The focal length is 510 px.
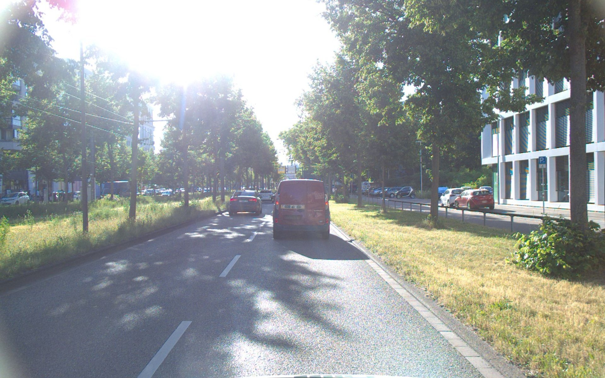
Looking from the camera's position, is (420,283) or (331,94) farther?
(331,94)

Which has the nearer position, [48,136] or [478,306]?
[478,306]

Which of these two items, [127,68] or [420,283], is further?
[127,68]

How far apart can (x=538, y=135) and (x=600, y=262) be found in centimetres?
3076

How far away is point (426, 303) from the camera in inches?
270

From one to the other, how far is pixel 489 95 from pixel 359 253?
34.1ft

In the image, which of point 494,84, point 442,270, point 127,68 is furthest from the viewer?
point 494,84

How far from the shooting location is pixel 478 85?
1693 cm

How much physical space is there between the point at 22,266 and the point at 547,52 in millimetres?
9655

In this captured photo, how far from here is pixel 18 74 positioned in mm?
11208

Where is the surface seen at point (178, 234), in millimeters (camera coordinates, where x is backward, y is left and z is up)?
(-16582, 4214, -1523)

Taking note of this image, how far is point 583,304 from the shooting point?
636cm

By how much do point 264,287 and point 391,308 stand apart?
7.32 feet

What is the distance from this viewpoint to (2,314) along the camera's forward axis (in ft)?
20.3

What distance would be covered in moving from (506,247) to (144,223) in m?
10.6

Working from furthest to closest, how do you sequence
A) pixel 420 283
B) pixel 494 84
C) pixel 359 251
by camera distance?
pixel 494 84
pixel 359 251
pixel 420 283

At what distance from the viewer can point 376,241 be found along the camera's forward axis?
1363cm

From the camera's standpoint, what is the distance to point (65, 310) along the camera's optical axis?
640 centimetres

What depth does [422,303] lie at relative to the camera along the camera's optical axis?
6902 mm

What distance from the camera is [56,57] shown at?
422 inches

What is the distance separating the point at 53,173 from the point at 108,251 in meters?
52.1

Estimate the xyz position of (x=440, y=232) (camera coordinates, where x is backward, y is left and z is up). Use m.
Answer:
(-15.89, -4.17, -1.39)

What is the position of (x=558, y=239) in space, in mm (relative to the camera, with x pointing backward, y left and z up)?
(-8504, -4203, -861)
